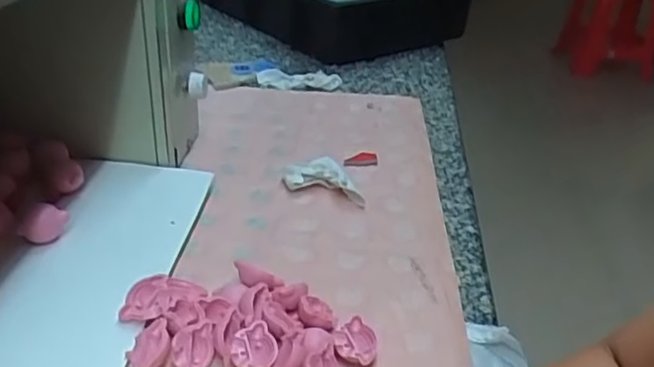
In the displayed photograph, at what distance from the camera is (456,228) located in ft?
1.807

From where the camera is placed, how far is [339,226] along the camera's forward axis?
542 millimetres

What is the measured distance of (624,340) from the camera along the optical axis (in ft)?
1.082

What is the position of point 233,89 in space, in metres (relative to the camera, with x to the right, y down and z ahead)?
(-0.125, -0.125, 0.833)

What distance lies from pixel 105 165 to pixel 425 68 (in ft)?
1.656

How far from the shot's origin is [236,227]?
1.734ft

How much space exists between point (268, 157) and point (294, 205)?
0.100 meters

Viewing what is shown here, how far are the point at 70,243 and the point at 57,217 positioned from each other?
0.027 meters

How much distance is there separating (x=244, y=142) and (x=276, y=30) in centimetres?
35.2

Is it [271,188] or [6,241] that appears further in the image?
[271,188]

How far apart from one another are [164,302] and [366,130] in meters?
0.358

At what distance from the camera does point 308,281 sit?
0.464 m

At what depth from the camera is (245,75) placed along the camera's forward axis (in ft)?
2.799

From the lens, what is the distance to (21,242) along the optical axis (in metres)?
0.474

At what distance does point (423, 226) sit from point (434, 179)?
0.095 meters

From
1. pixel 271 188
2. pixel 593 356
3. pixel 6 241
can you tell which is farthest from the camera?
pixel 271 188

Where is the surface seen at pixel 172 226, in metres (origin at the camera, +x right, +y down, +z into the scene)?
(-0.128, 0.036, 0.519)

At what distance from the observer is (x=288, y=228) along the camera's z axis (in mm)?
534

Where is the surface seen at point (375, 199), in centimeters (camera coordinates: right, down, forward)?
(4.5, 1.5, 58.3)

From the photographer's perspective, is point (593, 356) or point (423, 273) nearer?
point (593, 356)

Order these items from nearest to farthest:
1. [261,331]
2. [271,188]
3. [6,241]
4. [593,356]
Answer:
1. [593,356]
2. [261,331]
3. [6,241]
4. [271,188]

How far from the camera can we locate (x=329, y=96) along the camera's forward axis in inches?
31.33

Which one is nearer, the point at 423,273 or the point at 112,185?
the point at 423,273
